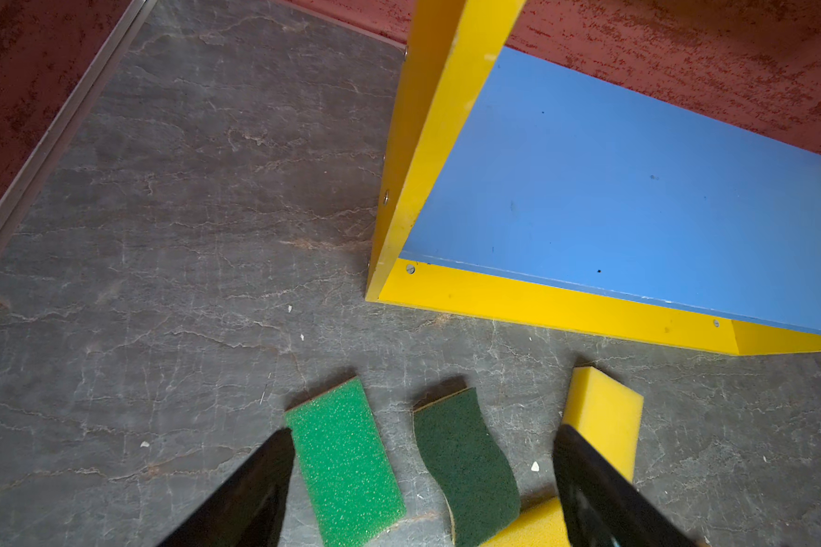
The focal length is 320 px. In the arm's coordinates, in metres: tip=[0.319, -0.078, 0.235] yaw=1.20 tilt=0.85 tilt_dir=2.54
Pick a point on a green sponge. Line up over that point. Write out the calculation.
Green sponge: at (344, 464)
Where the gripper would land: (364, 408)
Offset right in the picture ≈ -0.014 m
Offset up in the picture ≈ -0.041 m
Picture right, in the arm's axes = (cos(yaw), sin(yaw)) = (cos(1.20), sin(1.20)) = (0.362, 0.932)
Picture up, in the arm's axes = (-sin(yaw), cos(yaw)) = (-0.932, 0.362)
Move = offset right × picture right + offset up × picture up = -0.014 × (0.362, 0.932) + (-0.041) × (-0.932, 0.362) = (0.033, -0.028) m
Goal = tip + move = (0.319, -0.078) + (0.033, -0.028) = (0.352, -0.106) m
Distance to move = √(0.033² + (-0.028)²) = 0.043 m
Already lined up (within 0.02 m)? 0.043 ≥ 0.02, so no
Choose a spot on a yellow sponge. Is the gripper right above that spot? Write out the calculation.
Yellow sponge: at (602, 411)
Where the gripper would land: (364, 408)
Offset right in the picture ≈ 0.243 m
Offset up in the picture ≈ -0.006 m
Picture right, in the arm's axes = (cos(yaw), sin(yaw)) = (cos(1.20), sin(1.20)) = (0.362, 0.932)
Picture up, in the arm's axes = (-sin(yaw), cos(yaw)) = (-0.932, 0.362)
Move = offset right × picture right + offset up × picture up = 0.243 × (0.362, 0.932) + (-0.006) × (-0.932, 0.362) = (0.094, 0.224) m
Goal = tip + move = (0.319, -0.078) + (0.094, 0.224) = (0.413, 0.146) m
Distance to move = √(0.094² + 0.224²) = 0.243 m
Lined up (within 0.02 m)? 0.243 ≥ 0.02, so no
